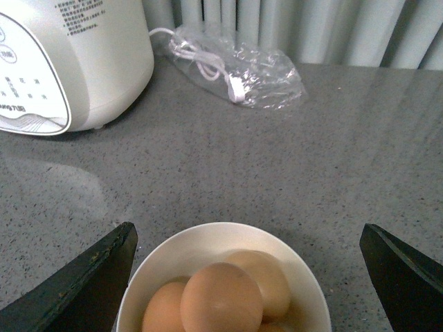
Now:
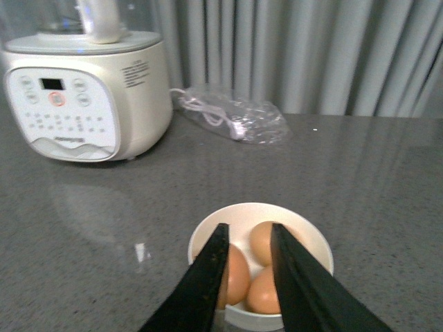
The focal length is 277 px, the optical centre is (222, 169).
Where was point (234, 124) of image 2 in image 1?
[234, 81]
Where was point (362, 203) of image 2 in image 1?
[392, 207]
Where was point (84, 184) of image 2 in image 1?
[35, 164]
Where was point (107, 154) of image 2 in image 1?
[59, 127]
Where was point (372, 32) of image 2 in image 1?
out of view
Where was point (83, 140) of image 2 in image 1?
[23, 109]
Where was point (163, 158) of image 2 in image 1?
[138, 126]
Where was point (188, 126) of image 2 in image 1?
[177, 80]
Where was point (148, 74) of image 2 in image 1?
[101, 13]
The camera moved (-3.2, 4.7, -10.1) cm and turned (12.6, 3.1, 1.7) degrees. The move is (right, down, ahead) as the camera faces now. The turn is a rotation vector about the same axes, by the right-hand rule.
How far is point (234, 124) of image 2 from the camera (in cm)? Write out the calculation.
Match in image 1: (234, 81)
Lens distortion: small
Without the rotation = (234, 81) rotated by (-12.6, -3.1, -1.7) degrees = (217, 145)
Shift in y = 145 - 124 = 21 px
Pixels from centre = 145 - 169 = -24 px
Depth = (focal length · move down - pixels from centre · move ahead) / shift = (277 · 4.7 - (-24) · (-10.1)) / 21 = (1301.9 - 242.4) / 21 = 1059.5 / 21 = 50.5 cm
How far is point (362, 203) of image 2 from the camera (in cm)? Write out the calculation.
Match in image 1: (392, 207)
Lens distortion: small
Without the rotation = (392, 207) rotated by (-12.6, -3.1, -1.7) degrees = (382, 265)
Shift in y = 265 - 203 = 62 px
Pixels from centre = 265 - 169 = 96 px
Depth = (focal length · move down - pixels from centre · move ahead) / shift = (277 · 4.7 - 96 · (-10.1)) / 62 = (1301.9 - (-969.6)) / 62 = 2271.5 / 62 = 36.6 cm
